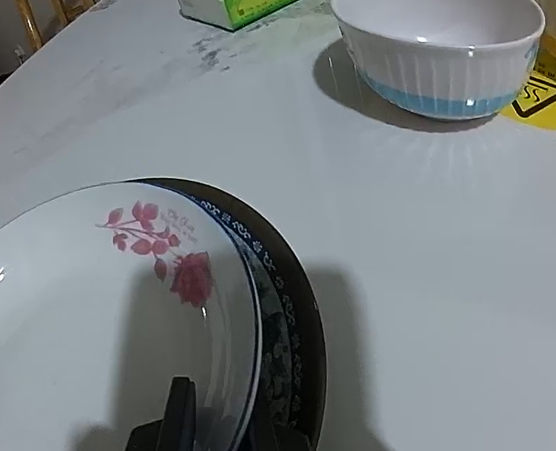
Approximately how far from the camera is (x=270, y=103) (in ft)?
0.848

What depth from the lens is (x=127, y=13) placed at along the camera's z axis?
1.565 feet

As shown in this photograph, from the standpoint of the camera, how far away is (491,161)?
192mm

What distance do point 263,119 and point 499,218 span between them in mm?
146

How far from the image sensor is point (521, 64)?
0.528 feet

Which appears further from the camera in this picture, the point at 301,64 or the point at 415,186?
the point at 301,64

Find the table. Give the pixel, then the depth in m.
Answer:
[459,285], 0.157 m

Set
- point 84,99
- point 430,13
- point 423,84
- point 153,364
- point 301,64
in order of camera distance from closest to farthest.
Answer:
point 153,364 → point 423,84 → point 430,13 → point 301,64 → point 84,99

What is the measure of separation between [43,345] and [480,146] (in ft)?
0.771

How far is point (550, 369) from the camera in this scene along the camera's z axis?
4.99 inches

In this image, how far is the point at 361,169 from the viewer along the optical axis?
0.206 m

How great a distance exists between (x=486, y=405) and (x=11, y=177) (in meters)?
0.354

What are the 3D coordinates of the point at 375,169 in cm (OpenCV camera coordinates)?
(4.9, -2.8, 20.4)

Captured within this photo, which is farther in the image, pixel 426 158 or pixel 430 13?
pixel 430 13

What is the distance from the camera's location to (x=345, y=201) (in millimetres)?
196

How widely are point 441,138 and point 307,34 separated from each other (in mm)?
158

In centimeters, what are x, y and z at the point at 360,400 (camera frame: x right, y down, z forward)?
(3.1, 6.1, 13.8)

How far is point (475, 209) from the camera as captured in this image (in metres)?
0.178
